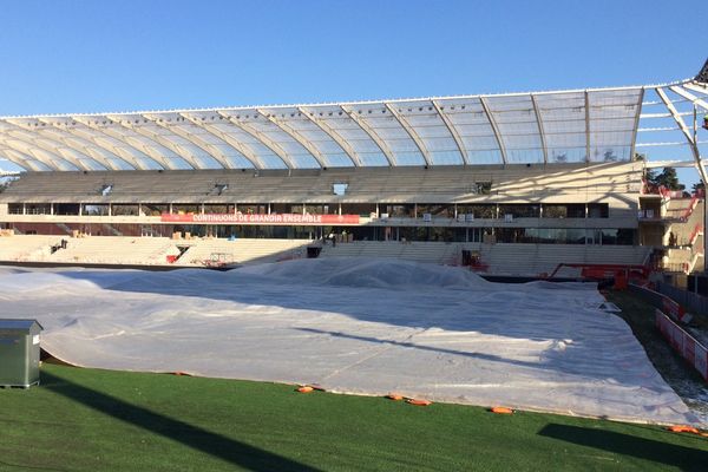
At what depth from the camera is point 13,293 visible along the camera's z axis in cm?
1836

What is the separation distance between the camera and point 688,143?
4175 cm

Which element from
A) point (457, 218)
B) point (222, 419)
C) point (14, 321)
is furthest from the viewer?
point (457, 218)

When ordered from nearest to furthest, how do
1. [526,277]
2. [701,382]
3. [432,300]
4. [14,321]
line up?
[14,321]
[701,382]
[432,300]
[526,277]

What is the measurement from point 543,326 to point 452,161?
132ft

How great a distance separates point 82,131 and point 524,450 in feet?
180

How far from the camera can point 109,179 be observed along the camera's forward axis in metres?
67.5

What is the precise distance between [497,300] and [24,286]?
51.9ft

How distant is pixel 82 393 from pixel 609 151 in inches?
1933

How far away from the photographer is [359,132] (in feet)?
167

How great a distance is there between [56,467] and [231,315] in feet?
38.1

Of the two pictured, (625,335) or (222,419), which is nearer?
(222,419)

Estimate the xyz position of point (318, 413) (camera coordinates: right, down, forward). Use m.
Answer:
(-0.43, 2.11, 7.63)

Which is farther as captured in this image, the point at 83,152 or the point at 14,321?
the point at 83,152

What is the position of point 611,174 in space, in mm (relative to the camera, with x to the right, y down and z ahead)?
(21098, -5069, 52594)

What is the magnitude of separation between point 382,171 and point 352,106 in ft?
52.7

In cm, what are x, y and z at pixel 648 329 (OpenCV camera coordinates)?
(831, 265, 1814)

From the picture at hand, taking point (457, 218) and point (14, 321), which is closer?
point (14, 321)

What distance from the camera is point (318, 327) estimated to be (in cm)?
1516

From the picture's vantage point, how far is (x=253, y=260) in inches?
2074

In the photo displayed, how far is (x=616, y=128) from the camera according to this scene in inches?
1748

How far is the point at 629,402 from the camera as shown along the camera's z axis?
8.70 meters

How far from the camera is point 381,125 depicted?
47.9 m
